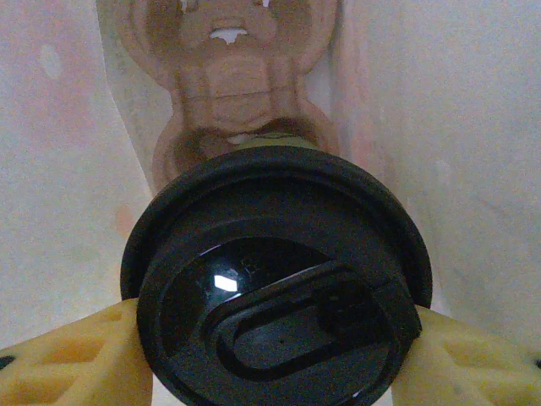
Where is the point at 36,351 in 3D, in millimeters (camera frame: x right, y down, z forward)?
(-48, 30, 68)

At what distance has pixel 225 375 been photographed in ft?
0.27

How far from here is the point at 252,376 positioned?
80 millimetres

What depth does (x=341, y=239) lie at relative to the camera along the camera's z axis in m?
0.07

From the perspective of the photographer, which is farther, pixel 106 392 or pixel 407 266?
pixel 407 266

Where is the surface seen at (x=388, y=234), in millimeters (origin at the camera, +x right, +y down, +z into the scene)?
(31, 8, 85)

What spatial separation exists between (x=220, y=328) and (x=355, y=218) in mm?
40

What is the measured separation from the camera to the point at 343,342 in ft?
0.25

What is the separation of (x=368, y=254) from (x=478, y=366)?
30mm

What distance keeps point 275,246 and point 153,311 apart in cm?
3.2

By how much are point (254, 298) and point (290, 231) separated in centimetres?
1.8

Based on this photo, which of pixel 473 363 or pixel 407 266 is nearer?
pixel 473 363

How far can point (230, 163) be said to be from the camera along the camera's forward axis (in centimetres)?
8.0

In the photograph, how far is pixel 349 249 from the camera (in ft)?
0.23

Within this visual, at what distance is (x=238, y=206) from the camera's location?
0.242ft

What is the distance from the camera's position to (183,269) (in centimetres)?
7.4

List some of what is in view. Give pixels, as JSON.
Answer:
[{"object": "brown moulded-pulp carrier", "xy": [232, 85]}]
